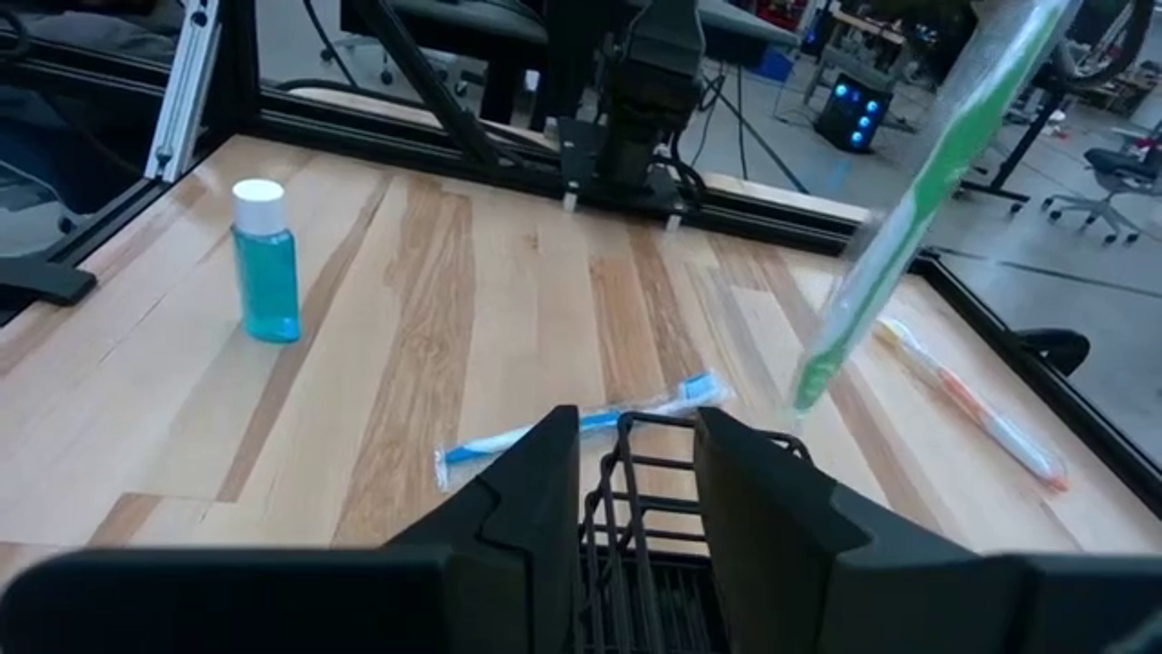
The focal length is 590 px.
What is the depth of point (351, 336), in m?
0.354
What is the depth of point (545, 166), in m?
0.581
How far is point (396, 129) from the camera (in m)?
0.575
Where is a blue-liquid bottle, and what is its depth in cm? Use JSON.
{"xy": [264, 238], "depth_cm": 29.7}
